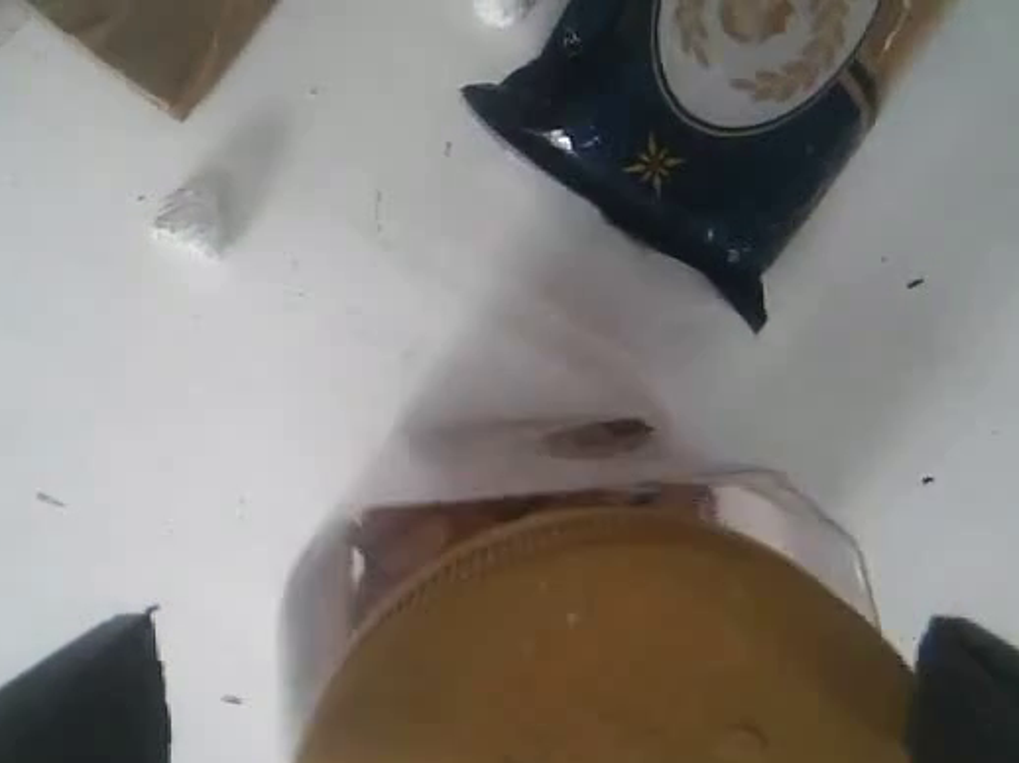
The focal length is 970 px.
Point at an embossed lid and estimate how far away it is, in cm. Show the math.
Position in the image: (610, 726)
Opposite edges: (311, 726), (901, 726)
Apparent size = 901 - 311 = 590 px
True size ~ 7.2 cm
Depth = focal length * true size / apparent size = 970 * 7.2 / 590 = 11.8 cm
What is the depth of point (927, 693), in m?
0.116
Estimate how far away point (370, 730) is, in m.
0.119
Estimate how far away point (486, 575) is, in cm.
11.9
